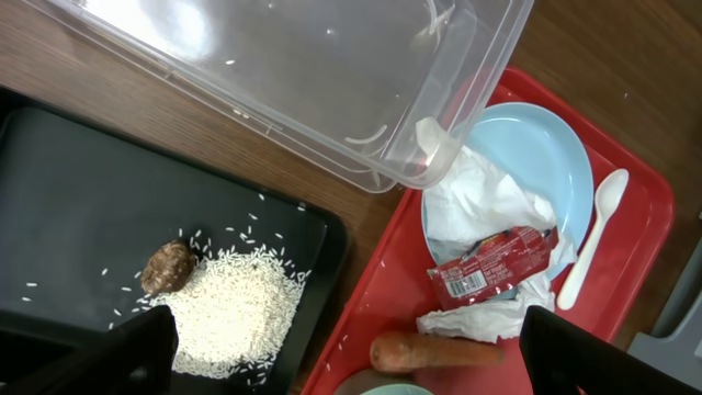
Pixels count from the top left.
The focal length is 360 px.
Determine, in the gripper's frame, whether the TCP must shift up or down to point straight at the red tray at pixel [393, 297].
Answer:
down
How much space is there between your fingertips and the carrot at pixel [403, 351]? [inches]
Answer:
9.4 inches
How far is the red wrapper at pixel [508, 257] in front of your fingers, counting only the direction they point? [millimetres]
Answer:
183 millimetres
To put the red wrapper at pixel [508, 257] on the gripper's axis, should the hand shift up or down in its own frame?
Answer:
down
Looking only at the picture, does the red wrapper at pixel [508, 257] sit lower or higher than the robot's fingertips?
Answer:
higher
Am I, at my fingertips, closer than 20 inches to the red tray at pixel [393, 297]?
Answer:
yes
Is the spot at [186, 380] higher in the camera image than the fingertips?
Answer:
no
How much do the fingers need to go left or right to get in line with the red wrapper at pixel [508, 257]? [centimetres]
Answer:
right: 13.6 centimetres
